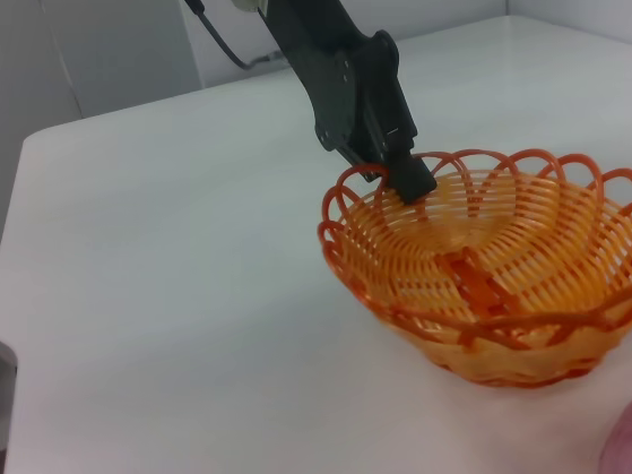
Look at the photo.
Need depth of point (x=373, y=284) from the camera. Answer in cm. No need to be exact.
33 cm
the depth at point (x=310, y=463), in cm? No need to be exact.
27 cm
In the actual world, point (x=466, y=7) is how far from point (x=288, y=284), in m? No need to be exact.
0.58 m
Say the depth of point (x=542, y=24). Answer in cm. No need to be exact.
78 cm
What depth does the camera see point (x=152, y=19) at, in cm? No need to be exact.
94 cm
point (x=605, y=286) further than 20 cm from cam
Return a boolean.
true
